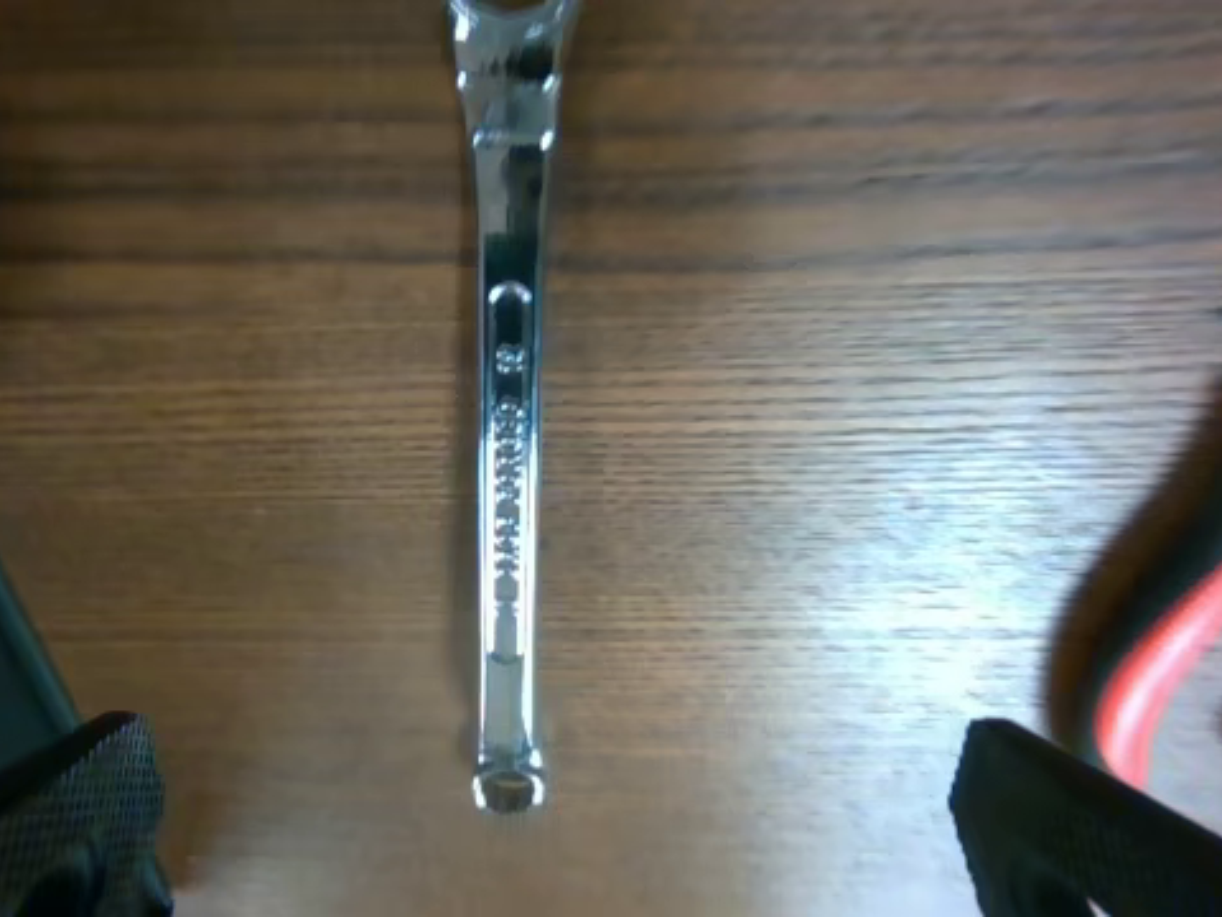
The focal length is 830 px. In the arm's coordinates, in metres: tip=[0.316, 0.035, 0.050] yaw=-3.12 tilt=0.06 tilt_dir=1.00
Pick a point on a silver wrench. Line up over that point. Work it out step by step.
Silver wrench: pixel (507, 39)
Where the gripper would land: (567, 498)
Offset right in the picture: about -0.008 m
Offset up in the picture: about 0.073 m
Picture right, in the arm's axes = (cos(yaw), sin(yaw)) = (cos(-3.12), sin(-3.12)) = (-1.000, -0.022)
Picture up, in the arm's axes = (-sin(yaw), cos(yaw)) = (0.022, -1.000)
Move = offset right * picture right + offset up * picture up = -0.008 * (-1.000, -0.022) + 0.073 * (0.022, -1.000) = (0.010, -0.073) m
New position = tip + move = (0.316, 0.035) + (0.010, -0.073) = (0.326, -0.038) m
Distance to move = sqrt(0.010^2 + (-0.073)^2) = 0.074 m
Lined up to begin with (within 0.02 m)? 0.074 >= 0.02, so no
